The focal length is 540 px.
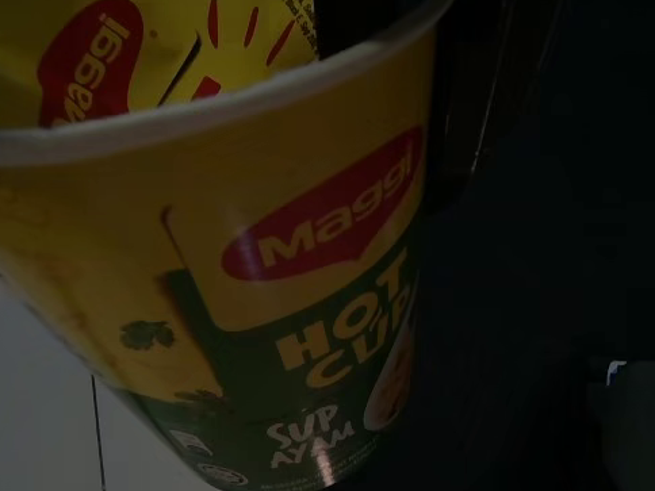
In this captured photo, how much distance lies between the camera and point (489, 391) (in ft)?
1.48

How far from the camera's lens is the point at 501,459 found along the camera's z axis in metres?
0.43

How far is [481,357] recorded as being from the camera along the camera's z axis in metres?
0.47

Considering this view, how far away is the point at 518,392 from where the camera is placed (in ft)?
1.47

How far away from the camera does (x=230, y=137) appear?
84mm

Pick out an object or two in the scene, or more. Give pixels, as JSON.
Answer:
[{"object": "noodle cup", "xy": [271, 253]}]

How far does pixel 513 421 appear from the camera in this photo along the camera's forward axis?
1.435ft

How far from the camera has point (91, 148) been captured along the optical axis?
9.2cm
